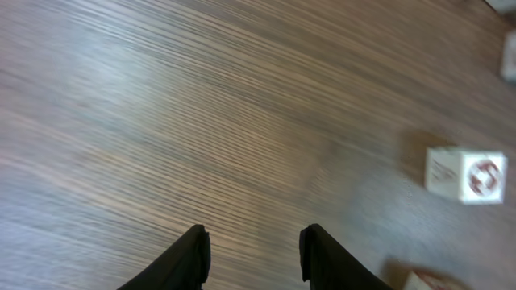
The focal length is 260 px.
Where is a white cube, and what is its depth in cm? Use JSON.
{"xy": [464, 177], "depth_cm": 16.0}
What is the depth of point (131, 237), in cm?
16.8
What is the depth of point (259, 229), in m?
0.178
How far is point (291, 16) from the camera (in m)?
0.166
